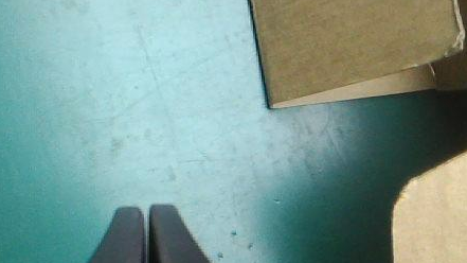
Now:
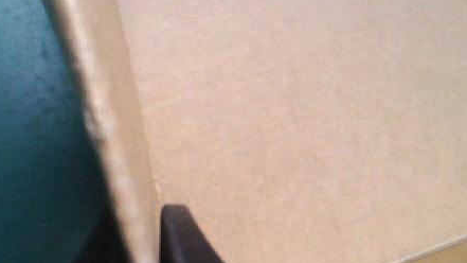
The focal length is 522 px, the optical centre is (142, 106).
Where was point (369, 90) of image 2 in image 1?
out of view
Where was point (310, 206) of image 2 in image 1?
out of view
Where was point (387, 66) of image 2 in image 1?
out of view
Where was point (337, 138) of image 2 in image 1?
out of view
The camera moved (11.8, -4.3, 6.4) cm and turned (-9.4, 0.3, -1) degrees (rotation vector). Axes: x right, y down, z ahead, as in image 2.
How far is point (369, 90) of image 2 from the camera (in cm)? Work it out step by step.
Same point in image 1: out of view, so can't triangulate
Estimated depth: about 22.8 cm
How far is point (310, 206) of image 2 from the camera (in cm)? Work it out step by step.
Same point in image 1: out of view, so can't triangulate
Estimated depth: about 22.7 cm
